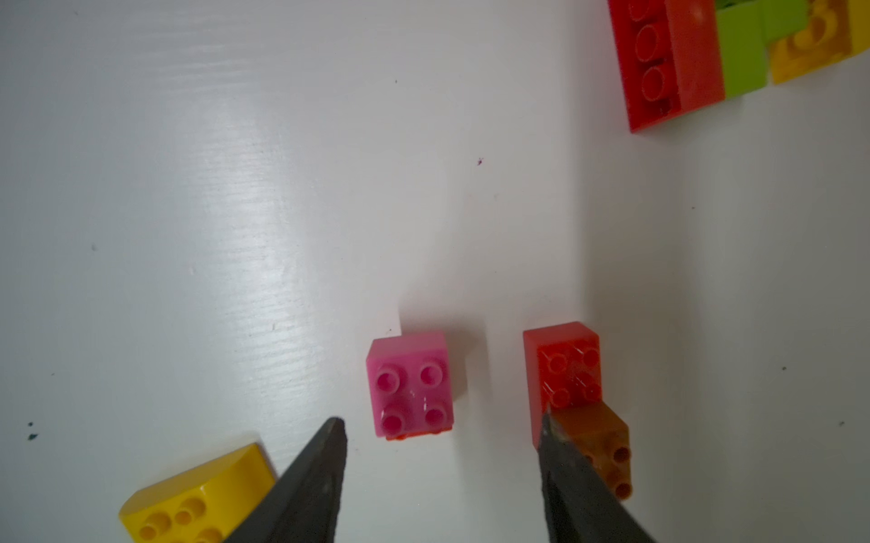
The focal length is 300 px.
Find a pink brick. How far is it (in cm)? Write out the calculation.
Position in the image: (410, 383)
Endpoints: (370, 391), (450, 380)
Apparent span = sqrt((450 - 370)^2 + (391 - 380)^2) = 81 px
Actual span ≈ 3.1 cm
Depth = focal length * actual span / apparent span = 300 * 3.1 / 81 = 11.5 cm
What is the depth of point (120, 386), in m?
0.140
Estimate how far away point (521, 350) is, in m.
0.159
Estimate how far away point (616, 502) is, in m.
0.066
